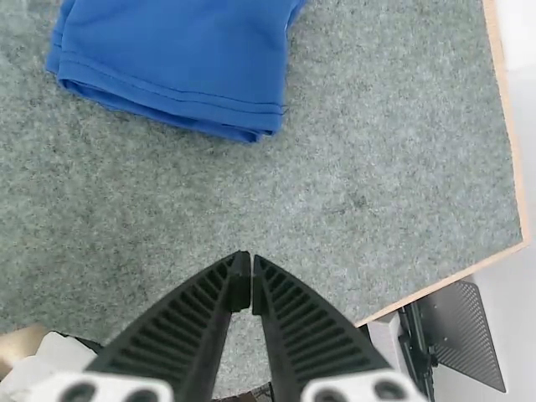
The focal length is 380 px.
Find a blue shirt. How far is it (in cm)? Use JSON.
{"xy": [176, 59], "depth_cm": 24.2}
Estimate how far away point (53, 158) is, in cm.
24.1
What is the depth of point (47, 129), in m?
0.239
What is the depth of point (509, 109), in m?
0.388
